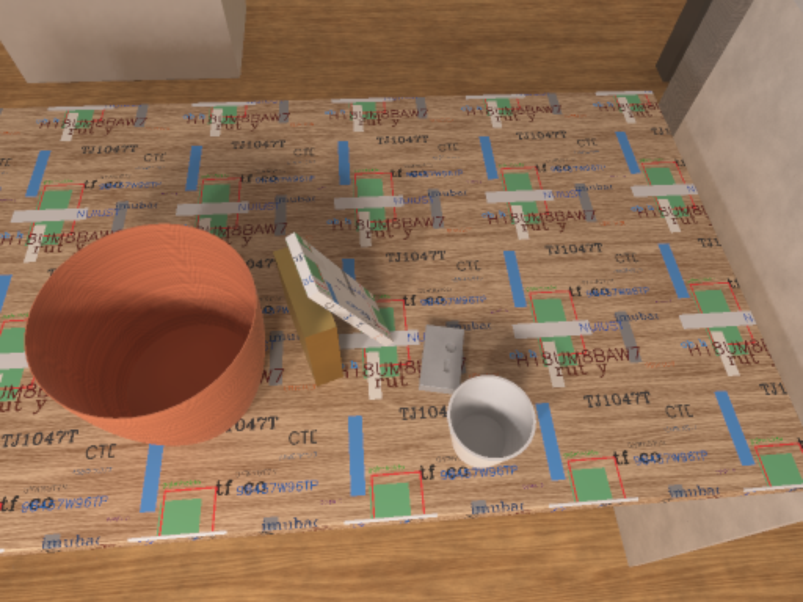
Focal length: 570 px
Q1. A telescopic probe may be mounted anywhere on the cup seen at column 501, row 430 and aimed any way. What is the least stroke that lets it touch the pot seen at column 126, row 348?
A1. About 20 centimeters

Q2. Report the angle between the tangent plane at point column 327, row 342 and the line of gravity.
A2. About 0°

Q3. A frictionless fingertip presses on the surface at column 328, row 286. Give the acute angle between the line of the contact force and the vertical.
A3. About 64°

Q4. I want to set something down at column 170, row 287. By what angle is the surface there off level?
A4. About 79°

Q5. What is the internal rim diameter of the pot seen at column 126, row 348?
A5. About 20 centimeters

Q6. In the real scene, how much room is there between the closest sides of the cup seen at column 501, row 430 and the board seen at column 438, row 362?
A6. About 2 centimeters

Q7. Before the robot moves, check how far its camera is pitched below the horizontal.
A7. About 59°

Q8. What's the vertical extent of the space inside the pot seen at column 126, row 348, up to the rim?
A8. About 16 centimeters

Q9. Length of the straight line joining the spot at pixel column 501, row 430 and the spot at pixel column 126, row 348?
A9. About 44 centimeters

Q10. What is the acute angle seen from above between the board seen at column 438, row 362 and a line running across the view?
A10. About 83°

